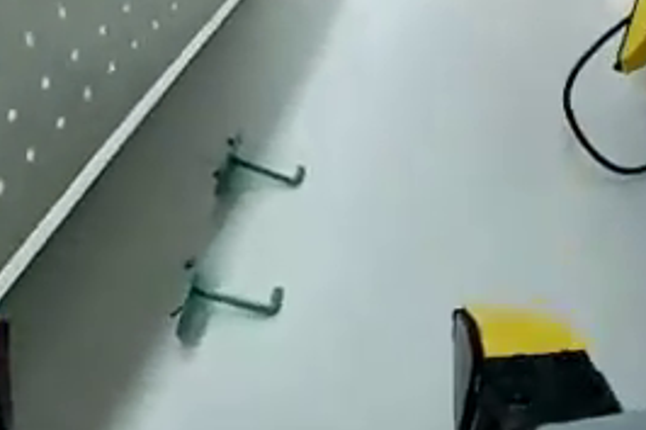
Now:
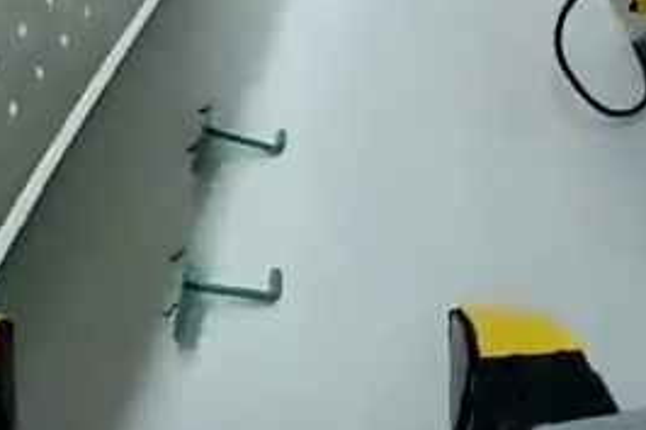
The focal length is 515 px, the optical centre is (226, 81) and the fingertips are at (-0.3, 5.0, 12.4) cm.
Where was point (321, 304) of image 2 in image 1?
[325, 320]
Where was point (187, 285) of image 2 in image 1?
[194, 291]
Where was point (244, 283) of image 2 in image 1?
[248, 295]
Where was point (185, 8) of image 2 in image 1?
[228, 50]
